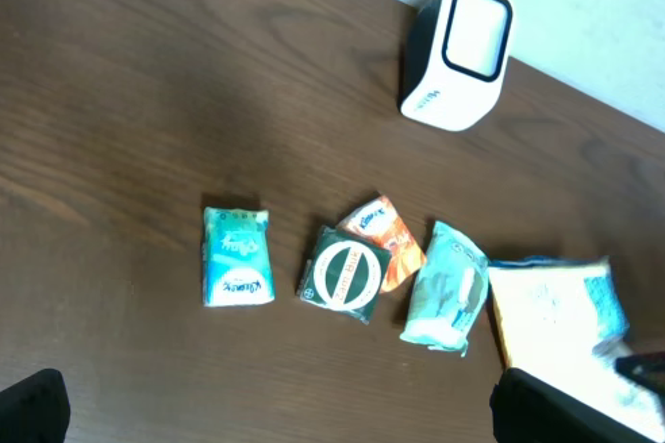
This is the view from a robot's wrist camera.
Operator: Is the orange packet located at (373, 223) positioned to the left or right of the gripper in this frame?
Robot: Hmm, right.
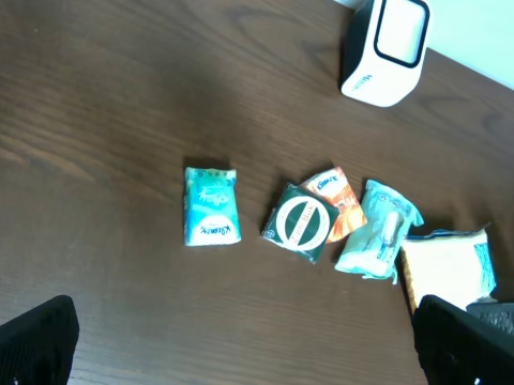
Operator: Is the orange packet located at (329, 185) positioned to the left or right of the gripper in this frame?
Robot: Hmm, right.
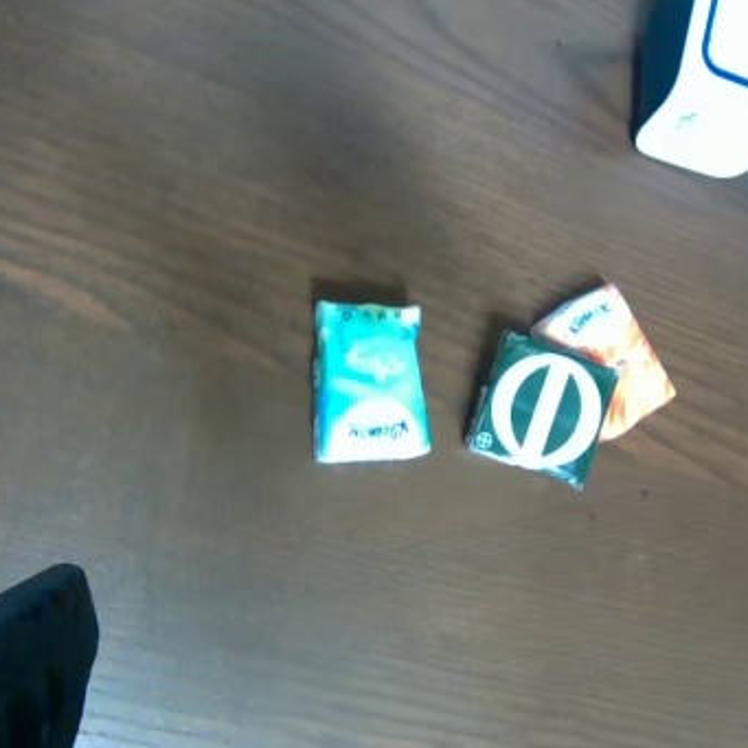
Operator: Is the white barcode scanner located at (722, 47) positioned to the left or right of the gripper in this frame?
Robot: Hmm, right.
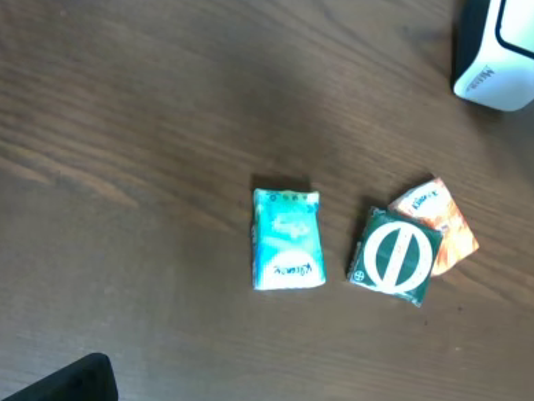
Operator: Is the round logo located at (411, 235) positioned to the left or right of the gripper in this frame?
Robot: Hmm, right.
